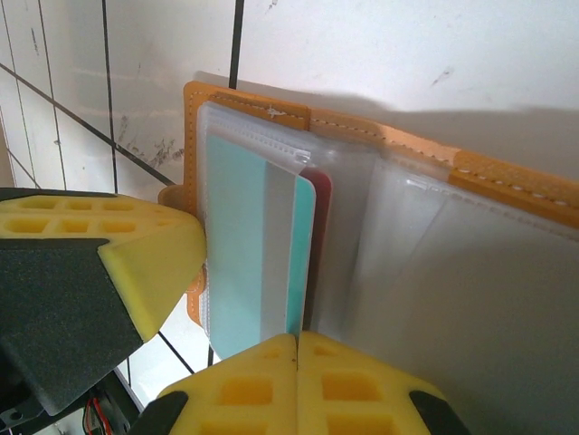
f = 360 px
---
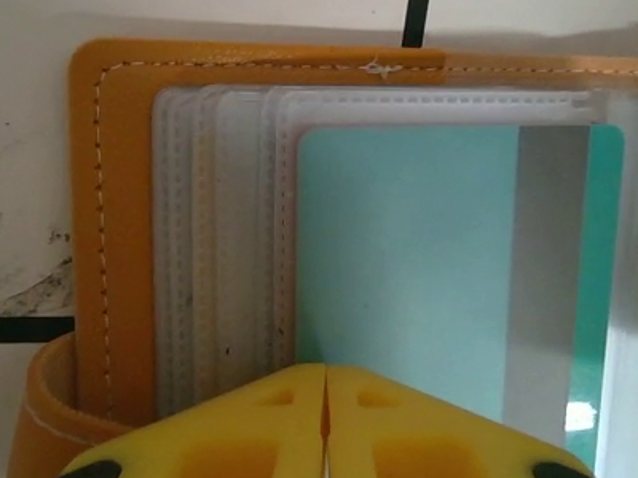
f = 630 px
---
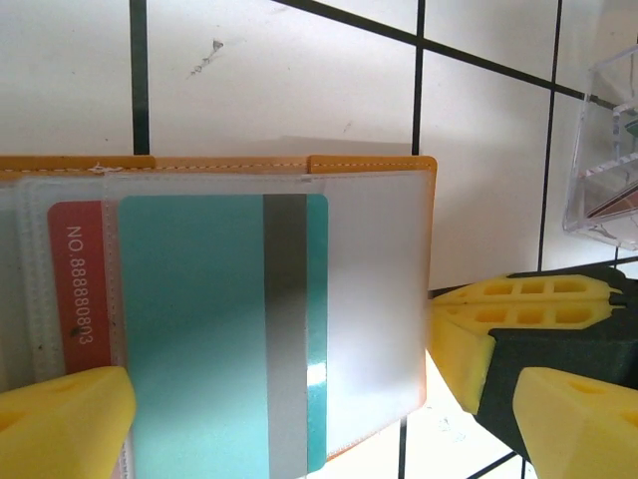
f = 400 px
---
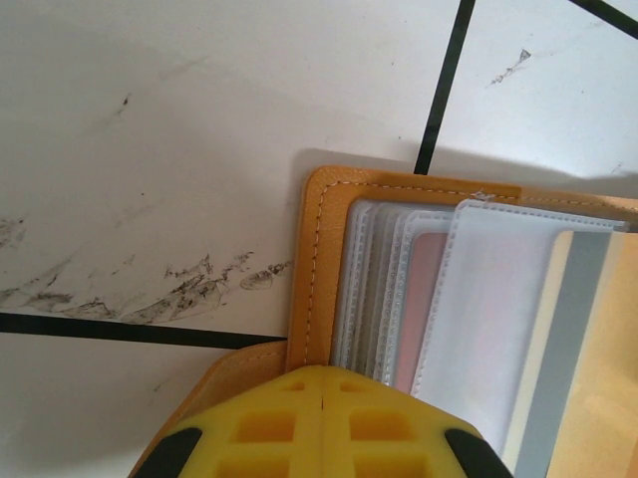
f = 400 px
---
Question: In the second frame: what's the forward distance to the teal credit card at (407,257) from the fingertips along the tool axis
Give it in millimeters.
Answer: 12 mm

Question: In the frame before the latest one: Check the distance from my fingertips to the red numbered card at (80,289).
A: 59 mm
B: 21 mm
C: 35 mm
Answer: A

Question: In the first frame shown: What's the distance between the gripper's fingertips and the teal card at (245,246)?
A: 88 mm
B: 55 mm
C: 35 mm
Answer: C

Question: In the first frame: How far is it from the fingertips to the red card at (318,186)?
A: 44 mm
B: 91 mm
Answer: A

